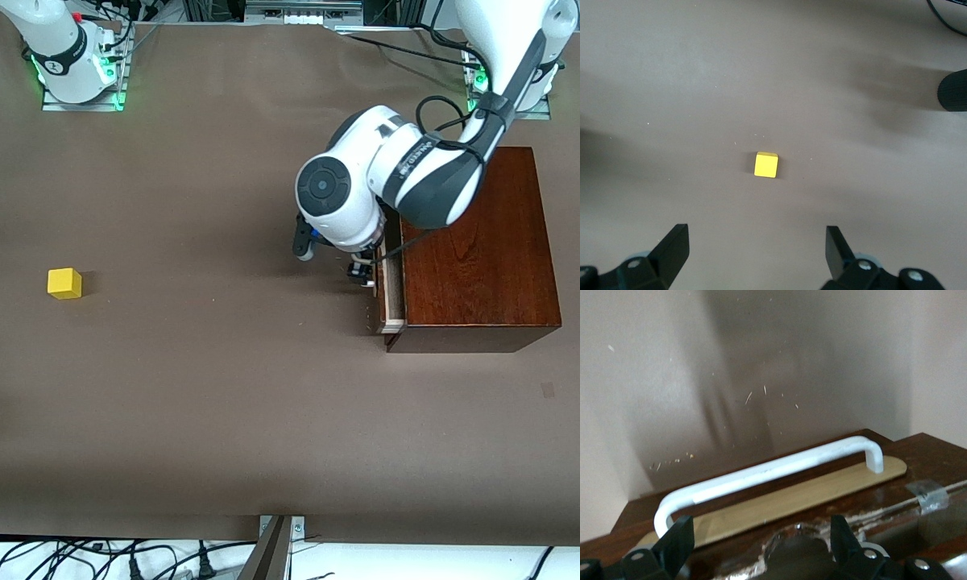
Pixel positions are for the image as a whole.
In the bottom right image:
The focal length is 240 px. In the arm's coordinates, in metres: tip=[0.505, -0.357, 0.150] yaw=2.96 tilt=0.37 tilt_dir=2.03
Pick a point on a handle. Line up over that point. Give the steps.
Handle: at (773, 471)
Spot straight below the gripper: (757, 514)
Offset right in the picture ≈ 0.015 m
Offset up in the picture ≈ 0.031 m
Picture right, in the arm's axes = (cos(yaw), sin(yaw)) = (cos(2.96), sin(2.96)) = (-0.984, 0.181)
Picture up, in the arm's axes = (-sin(yaw), cos(yaw)) = (-0.181, -0.984)
Move = offset right × picture right + offset up × picture up = 0.015 × (-0.984, 0.181) + 0.031 × (-0.181, -0.984) = (-0.020, -0.028) m
Target = tip + move = (0.505, -0.357) + (-0.020, -0.028) = (0.485, -0.385) m
Length of the move = √((-0.020)² + (-0.028)²) = 0.034 m
Lined up before moving (within 0.02 m)? 0.034 ≥ 0.02, so no
